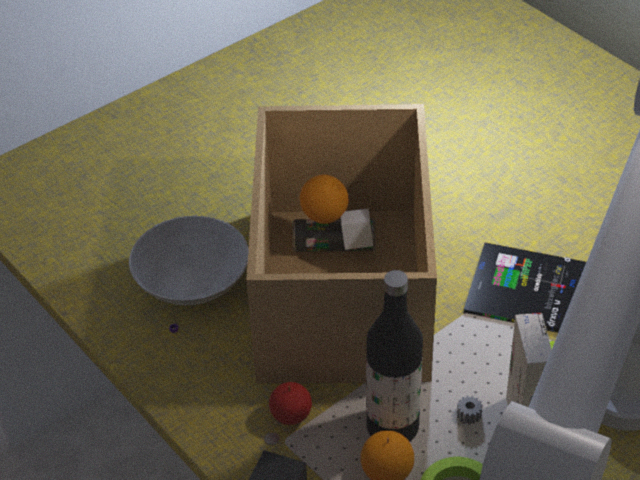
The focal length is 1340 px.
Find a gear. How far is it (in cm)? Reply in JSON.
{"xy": [469, 410], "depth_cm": 190.7}
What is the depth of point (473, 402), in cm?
191.7
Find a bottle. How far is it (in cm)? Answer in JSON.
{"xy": [394, 364], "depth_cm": 176.8}
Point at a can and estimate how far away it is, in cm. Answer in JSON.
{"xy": [323, 236], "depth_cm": 213.5}
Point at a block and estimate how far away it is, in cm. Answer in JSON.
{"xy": [356, 229], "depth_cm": 207.9}
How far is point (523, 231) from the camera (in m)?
2.20
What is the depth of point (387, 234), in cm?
219.7
